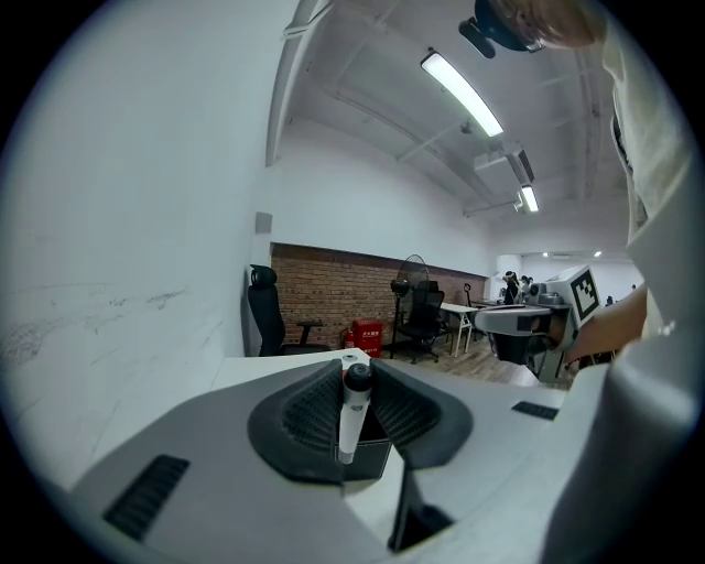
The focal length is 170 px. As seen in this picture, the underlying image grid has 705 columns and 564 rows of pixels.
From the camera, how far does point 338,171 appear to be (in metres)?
1.824

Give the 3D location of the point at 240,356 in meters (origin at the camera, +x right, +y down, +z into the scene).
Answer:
(-0.669, 0.457, 0.834)

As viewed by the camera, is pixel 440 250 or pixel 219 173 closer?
pixel 219 173

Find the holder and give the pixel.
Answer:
(377,438)

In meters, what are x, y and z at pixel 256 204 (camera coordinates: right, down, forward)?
(-0.828, -0.652, 1.238)

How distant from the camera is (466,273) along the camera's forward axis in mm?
3470

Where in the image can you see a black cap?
(358, 376)

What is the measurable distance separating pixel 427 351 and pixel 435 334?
16.74 inches

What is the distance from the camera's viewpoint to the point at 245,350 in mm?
1006

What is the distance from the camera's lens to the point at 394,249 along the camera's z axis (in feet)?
7.395

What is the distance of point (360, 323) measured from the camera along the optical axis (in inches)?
81.06

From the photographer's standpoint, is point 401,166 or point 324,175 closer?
point 324,175

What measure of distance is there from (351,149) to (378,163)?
0.435 metres

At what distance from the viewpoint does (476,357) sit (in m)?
2.084

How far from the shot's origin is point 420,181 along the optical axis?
2.491 m

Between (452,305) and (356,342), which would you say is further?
(452,305)

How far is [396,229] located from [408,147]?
131.5cm

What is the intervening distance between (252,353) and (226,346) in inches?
38.35

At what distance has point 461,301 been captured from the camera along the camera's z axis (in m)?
3.421
